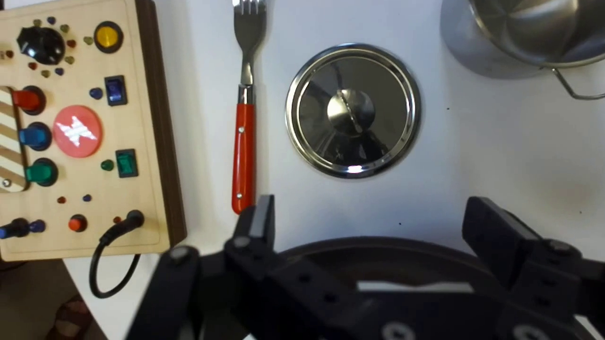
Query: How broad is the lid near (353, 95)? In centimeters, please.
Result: Around 9.8 centimeters, I'd say.
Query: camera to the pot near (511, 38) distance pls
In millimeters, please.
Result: 232 millimeters.
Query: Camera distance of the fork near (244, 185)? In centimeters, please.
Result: Roughly 26.7 centimeters.
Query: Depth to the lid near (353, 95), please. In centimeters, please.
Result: I'd say 25.7 centimeters.
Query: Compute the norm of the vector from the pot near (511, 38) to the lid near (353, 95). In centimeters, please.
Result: Around 11.0 centimeters.
